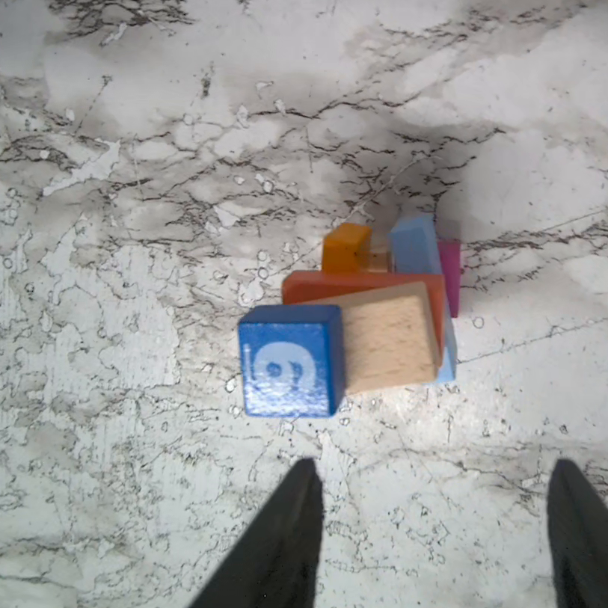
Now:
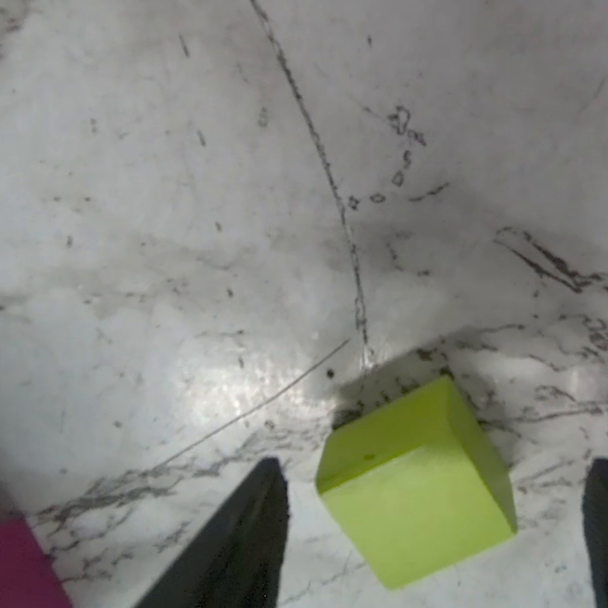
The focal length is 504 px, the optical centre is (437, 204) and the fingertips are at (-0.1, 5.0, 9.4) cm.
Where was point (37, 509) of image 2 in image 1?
[469, 241]
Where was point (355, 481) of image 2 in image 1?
out of view
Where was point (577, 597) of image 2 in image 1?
out of view
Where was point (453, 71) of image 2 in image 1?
out of view
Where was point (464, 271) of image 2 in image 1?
out of view
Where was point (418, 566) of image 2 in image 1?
out of view
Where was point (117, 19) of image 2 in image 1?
out of view
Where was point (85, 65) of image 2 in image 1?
[591, 38]
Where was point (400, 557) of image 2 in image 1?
out of view
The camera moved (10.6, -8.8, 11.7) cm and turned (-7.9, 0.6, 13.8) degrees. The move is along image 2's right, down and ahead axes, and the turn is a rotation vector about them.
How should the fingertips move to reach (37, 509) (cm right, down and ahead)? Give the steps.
Same point in image 1: (469, 241)
Lens distortion: small
Corrected for the turn = (469, 241) rotated by (7.9, -0.6, -13.8) degrees = (463, 164)
Shift in x = 463 - 37 = 426 px
Pixels from centre = 463 - 437 = 26 px
Depth = (focal length * move right - pixels from centre * move ahead) / shift = (504 * 10.6 - 26 * 11.7) / 426 = (5342.4 - 304.2) / 426 = 5038.2 / 426 = 11.8 cm
Right of the camera ≈ -9.4 cm
Down from the camera ≈ 6.7 cm
From the fingertips = (right, down, depth) - fingertips = (-9.4, 6.7, 11.8) - (-0.1, 5.0, 9.4) = (-9.3, 1.7, 2.4) cm
Is that point where the fingertips would close? no
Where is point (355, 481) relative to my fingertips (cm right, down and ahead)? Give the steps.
Same point in image 1: out of view, so can't triangulate
Depth ≈ 9.7 cm
Right of the camera ≈ -1.6 cm
Down from the camera ≈ 5.0 cm
From the fingertips = (right, down, depth) - fingertips = (-1.6, 5.0, 9.7) - (-0.1, 5.0, 9.4) = (-1.5, 0.0, 0.3) cm
Is that point where the fingertips would close? yes
